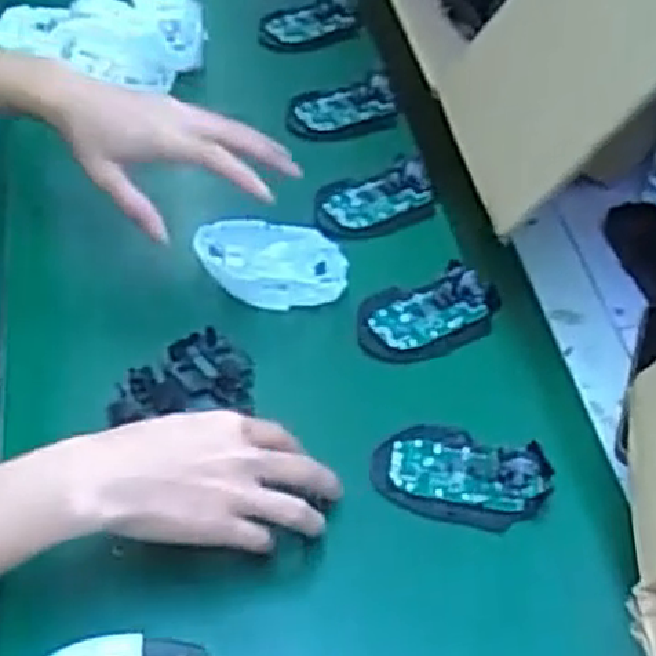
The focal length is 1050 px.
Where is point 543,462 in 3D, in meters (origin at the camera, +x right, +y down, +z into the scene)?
(0.142, 0.089, 0.680)

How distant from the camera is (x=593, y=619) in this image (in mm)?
602

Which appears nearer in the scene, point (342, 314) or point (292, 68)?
point (342, 314)

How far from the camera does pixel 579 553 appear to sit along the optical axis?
2.084 feet

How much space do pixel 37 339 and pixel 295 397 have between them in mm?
276

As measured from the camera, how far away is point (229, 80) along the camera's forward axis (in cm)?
104.5

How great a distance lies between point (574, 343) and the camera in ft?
2.562

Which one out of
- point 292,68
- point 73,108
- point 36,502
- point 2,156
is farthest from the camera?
point 292,68

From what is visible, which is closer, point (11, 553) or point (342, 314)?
point (11, 553)

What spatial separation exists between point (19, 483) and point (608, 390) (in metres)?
0.413

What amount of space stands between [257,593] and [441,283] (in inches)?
11.38

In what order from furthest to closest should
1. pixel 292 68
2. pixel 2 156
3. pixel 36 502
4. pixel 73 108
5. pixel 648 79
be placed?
pixel 292 68 > pixel 2 156 > pixel 73 108 > pixel 648 79 > pixel 36 502

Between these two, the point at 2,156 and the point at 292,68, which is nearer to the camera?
the point at 2,156

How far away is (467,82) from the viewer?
2.610 ft

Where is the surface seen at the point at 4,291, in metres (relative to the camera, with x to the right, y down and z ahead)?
(-0.269, -0.030, 0.891)

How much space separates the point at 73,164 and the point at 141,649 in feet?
1.282

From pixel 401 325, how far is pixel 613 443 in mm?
176

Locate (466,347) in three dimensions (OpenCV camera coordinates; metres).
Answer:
(0.103, 0.015, 0.774)

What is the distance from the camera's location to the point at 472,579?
0.633m

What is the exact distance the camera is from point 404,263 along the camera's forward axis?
0.821 metres

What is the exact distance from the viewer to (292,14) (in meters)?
1.103

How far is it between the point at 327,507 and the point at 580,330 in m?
0.266

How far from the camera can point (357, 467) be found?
0.678 metres
